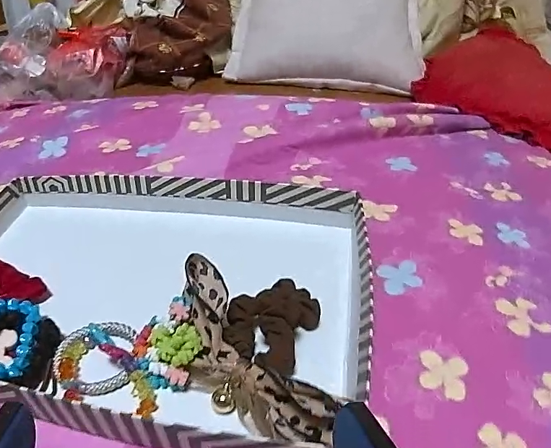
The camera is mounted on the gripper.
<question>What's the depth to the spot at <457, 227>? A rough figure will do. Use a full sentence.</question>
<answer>Relative to the camera, the spot at <457, 227> sits at a depth of 16 inches.</answer>
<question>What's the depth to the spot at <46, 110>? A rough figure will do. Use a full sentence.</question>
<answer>Relative to the camera, the spot at <46, 110> sits at a depth of 27 inches.</answer>
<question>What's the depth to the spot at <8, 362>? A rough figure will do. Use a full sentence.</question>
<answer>Relative to the camera, the spot at <8, 362> sits at a depth of 9 inches.</answer>
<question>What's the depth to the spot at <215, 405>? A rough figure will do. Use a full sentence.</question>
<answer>Relative to the camera, the spot at <215, 405> sits at a depth of 9 inches.</answer>
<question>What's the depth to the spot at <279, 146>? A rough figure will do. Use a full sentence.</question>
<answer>Relative to the camera, the spot at <279, 146> sits at a depth of 19 inches.</answer>
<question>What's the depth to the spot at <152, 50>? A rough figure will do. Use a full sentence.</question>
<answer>Relative to the camera, the spot at <152, 50> sits at a depth of 33 inches.</answer>
